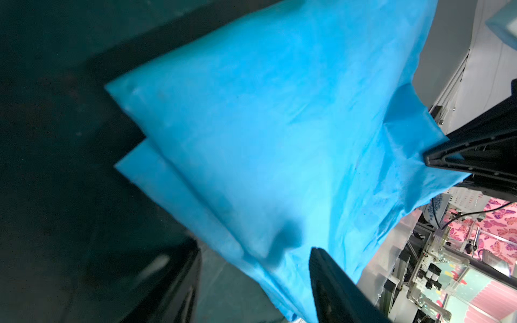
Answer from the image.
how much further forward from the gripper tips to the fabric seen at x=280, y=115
Roughly 0.9 cm.
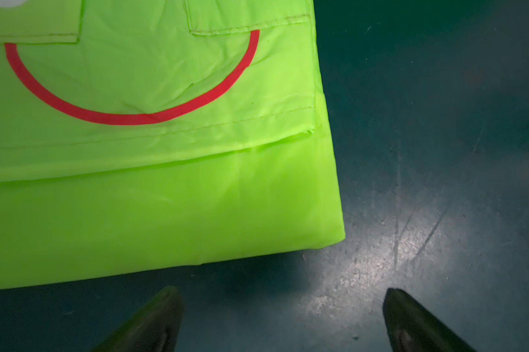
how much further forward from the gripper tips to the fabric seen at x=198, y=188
Roughly 4.8 cm.
